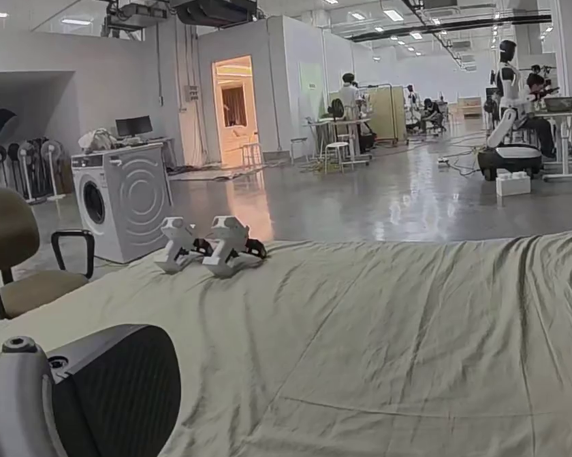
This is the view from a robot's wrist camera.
Please report how much more distance separates the camera from the surface at [299, 63] than from the surface at [227, 447].
roughly 664 centimeters

What is the direct line distance between the surface at [289, 177] and the surface at [299, 63]?
roughly 267 centimeters

Camera-to-surface at [289, 177] range?
roughly 607 centimeters

Are the camera and the surface at [265, 247] separated by more than 100 centimeters?
yes

The surface at [227, 447] from the surface at [157, 155], distance?
roughly 277 centimeters

Pick the farther one: the surface at [188, 166] or the surface at [157, 155].
the surface at [188, 166]

